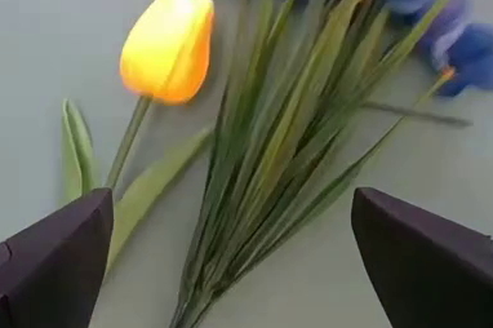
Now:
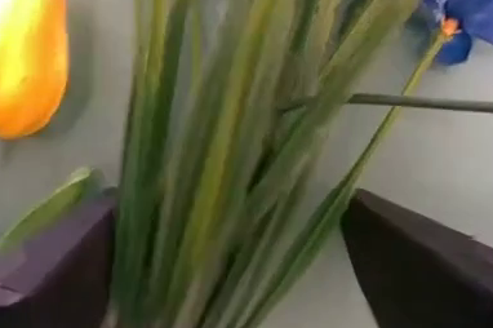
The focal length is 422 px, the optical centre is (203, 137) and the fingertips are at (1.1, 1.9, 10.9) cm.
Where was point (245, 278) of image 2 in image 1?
[289, 207]
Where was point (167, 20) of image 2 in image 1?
[263, 46]
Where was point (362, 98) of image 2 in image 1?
[383, 110]
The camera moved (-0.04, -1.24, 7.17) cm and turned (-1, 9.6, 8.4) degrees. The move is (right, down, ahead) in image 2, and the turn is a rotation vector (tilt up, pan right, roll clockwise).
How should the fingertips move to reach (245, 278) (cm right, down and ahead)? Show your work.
Same point in image 1: (289, 207)
Lens distortion: small
Corrected for the turn = (289, 207) rotated by (1, -9.6, -8.4) degrees = (226, 190)
Disparity in y = 190 − 278 = -88 px
Pixels from centre = 190 − 137 = 53 px
Depth = (focal length × move down − pixels from centre × move ahead) ÷ disparity = (422 × (-1.24) − 53 × 7.17) ÷ (-88) = (-523.28 − 380.01) ÷ (-88) = -903.29 ÷ (-88) = 10.3 cm
Right of the camera = (x − centre x) × depth ÷ focal length = (245 − 203) × 10.3 ÷ 422 = 1.0 cm
Down from the camera = (y − centre y) × depth ÷ focal length = (278 − 137) × 10.3 ÷ 422 = 3.4 cm
Offset = (right, down, depth) − fingertips = (1.0, 3.4, 10.3) − (1.1, 1.9, 10.9) = (-0.1, 1.5, -0.6) cm
Is that point where the fingertips would close? maybe
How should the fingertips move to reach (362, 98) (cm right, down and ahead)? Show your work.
Same point in image 1: (383, 110)
Lens distortion: small
Corrected for the turn = (383, 110) rotated by (1, -9.6, -8.4) degrees = (299, 85)
Disparity in x = 299 − 362 = -63 px
Pixels from centre = 299 − 203 = 96 px
Depth = (focal length × move right − pixels from centre × move ahead) ÷ disparity = (422 × (-0.04) − 96 × 7.17) ÷ (-63) = (-16.88 − 688.32) ÷ (-63) = -705.2 ÷ (-63) = 11.2 cm
Right of the camera = (x − centre x) × depth ÷ focal length = (362 − 203) × 11.2 ÷ 422 = 4.2 cm
Down from the camera = (y − centre y) × depth ÷ focal length = (98 − 137) × 11.2 ÷ 422 = -1.0 cm
Offset = (right, down, depth) − fingertips = (4.2, -1.0, 11.2) − (1.1, 1.9, 10.9) = (3.1, -2.9, 0.3) cm
Is that point where the fingertips would close? no
